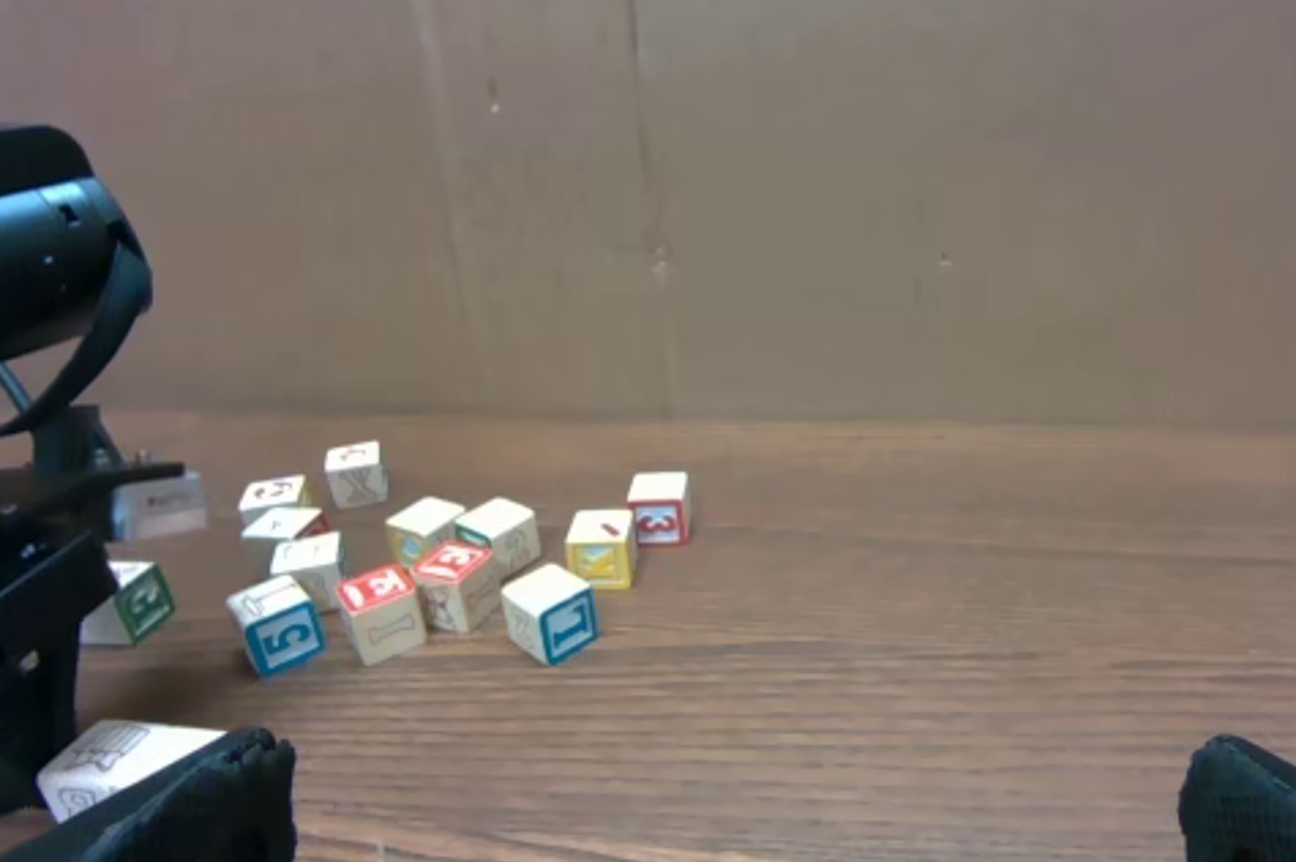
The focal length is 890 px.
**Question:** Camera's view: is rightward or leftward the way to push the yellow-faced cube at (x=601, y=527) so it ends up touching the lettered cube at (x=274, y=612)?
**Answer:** leftward

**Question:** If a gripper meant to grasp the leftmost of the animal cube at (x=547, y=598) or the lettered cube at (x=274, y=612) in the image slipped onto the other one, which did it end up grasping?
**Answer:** the animal cube

